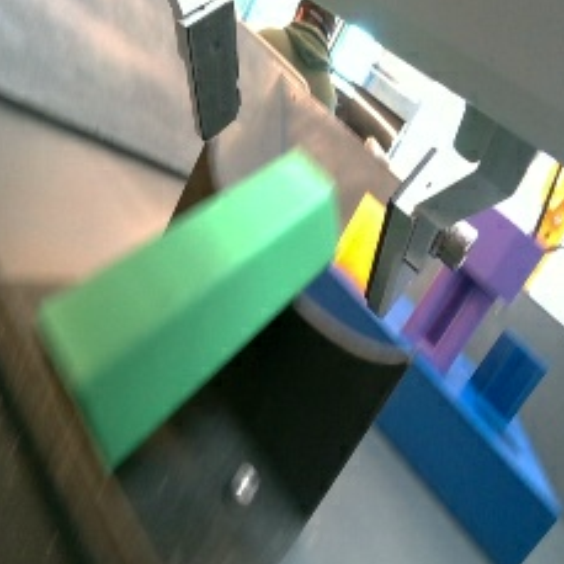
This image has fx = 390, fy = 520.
In this picture, how far from the camera is the spot at (45, 237)?
A) 84 millimeters
B) 184 millimeters
C) 883 millimeters
D) 403 millimeters
-> B
Find the depth of the spot at (213, 87).
A) 333 millimeters
B) 174 millimeters
-> B
In three-dimensional space, how far apart are the spot at (153, 136) and the spot at (515, 360)?
A) 224 millimeters
B) 137 millimeters
C) 598 millimeters
D) 366 millimeters
-> D
Given 770 millimeters, is the spot at (515, 360) nearer the camera than that?
A) Yes
B) No
-> A
The spot at (153, 136) is less than 200 millimeters from camera, true?
A) Yes
B) No
-> B
